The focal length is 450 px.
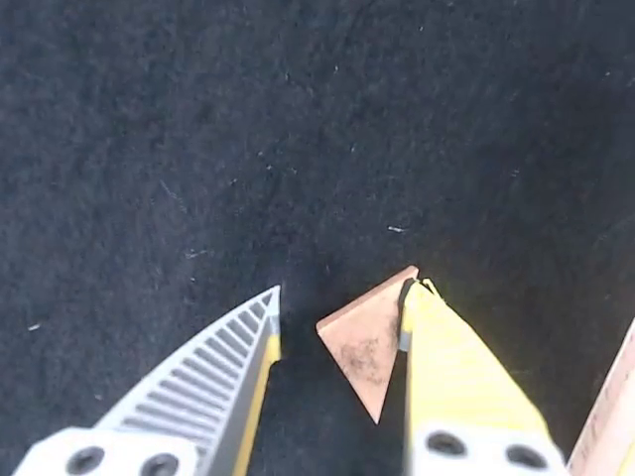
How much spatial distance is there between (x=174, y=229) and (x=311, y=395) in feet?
0.220

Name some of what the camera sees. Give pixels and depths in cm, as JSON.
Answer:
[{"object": "tan triangle", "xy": [362, 347], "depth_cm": 12.7}]

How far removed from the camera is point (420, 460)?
70 mm

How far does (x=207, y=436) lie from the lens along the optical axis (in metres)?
0.077

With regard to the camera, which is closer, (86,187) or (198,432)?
(198,432)

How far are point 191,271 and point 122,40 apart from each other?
71mm

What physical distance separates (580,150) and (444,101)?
0.152ft

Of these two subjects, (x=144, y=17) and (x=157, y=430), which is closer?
(x=157, y=430)

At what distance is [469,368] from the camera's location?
0.302ft

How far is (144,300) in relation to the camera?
0.138 metres

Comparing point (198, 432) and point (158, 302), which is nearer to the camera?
point (198, 432)

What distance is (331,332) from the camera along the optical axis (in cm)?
12.7

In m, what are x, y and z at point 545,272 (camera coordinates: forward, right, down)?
(0.145, 0.076, 0.013)

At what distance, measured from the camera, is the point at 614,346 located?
0.148m

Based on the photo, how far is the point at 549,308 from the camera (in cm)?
14.6

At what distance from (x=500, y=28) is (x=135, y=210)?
0.124 meters

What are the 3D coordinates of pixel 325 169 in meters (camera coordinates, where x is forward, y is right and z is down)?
(0.138, 0.006, -0.019)

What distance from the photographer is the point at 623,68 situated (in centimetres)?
14.1
